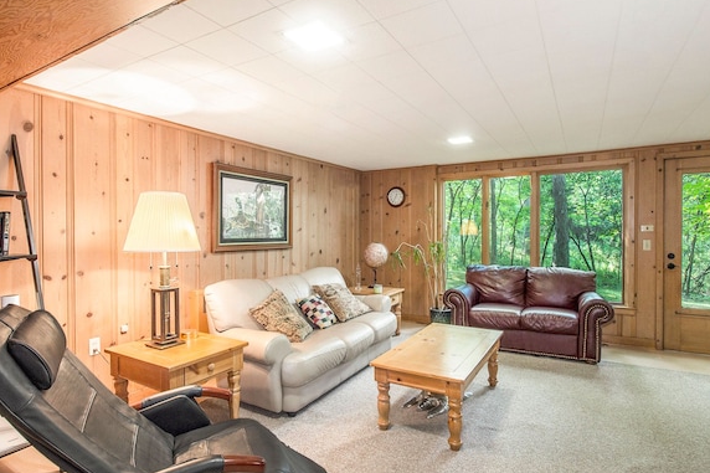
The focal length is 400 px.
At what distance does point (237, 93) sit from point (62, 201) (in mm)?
1381

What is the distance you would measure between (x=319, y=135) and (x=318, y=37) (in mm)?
1956

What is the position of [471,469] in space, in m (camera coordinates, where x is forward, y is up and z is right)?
(2.16, -1.30, 0.64)

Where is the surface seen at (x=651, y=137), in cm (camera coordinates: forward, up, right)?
(406, 101, 302)

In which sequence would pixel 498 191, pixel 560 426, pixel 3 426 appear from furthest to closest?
pixel 498 191 > pixel 560 426 > pixel 3 426

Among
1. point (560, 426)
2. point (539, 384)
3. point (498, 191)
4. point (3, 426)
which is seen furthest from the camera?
point (498, 191)

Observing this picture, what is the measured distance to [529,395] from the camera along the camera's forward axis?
3.14m

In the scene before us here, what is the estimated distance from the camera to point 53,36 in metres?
1.60

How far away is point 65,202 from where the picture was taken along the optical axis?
2691 mm

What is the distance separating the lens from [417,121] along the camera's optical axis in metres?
3.45

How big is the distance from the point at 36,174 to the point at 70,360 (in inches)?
58.2

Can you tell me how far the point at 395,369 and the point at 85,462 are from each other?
1.74 metres

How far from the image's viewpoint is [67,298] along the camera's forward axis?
2686 millimetres

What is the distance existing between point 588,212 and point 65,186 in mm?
5333

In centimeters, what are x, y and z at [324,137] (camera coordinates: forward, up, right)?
(397, 99, -30)

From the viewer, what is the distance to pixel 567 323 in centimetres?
397

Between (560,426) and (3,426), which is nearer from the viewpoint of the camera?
(3,426)

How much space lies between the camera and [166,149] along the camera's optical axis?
11.0ft

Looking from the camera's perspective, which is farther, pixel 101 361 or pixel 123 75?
pixel 101 361

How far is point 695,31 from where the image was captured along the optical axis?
75.4 inches

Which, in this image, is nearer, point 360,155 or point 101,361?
point 101,361

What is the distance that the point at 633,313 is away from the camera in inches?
180

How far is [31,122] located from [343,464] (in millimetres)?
2851
